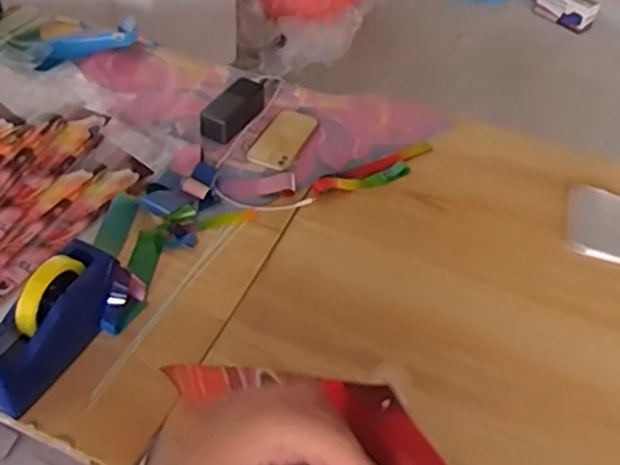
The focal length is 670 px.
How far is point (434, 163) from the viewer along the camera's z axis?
1116 mm

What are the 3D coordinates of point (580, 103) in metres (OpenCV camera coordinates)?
(0.879, -0.421, 2.231)

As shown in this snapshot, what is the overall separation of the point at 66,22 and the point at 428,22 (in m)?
1.501

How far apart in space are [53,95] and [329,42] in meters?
1.312

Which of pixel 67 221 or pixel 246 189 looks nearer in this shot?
pixel 67 221

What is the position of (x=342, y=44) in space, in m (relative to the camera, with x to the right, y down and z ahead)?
(0.109, -0.625, 2.234)

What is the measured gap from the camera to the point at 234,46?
6.799 feet

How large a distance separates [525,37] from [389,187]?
1.657 metres

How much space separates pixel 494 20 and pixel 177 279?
199.3 centimetres

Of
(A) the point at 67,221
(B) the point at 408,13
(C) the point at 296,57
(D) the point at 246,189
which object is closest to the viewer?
(A) the point at 67,221

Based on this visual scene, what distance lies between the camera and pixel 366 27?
7.642 feet

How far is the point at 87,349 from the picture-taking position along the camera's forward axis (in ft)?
2.671

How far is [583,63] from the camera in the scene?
235.2 centimetres

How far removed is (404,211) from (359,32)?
1.423m

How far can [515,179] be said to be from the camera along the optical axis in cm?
108.4

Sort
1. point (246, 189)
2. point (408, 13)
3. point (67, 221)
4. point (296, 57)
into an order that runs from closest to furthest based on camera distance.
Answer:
point (67, 221), point (246, 189), point (296, 57), point (408, 13)

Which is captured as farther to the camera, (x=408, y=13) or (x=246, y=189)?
(x=408, y=13)

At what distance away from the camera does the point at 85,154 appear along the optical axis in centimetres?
100.6

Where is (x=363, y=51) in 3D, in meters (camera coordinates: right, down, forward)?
(0.181, -0.613, 2.277)

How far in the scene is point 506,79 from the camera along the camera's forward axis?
231.6cm

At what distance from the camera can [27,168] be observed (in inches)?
37.65

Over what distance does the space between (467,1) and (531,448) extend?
2.095 metres

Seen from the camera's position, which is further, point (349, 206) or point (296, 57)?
point (296, 57)
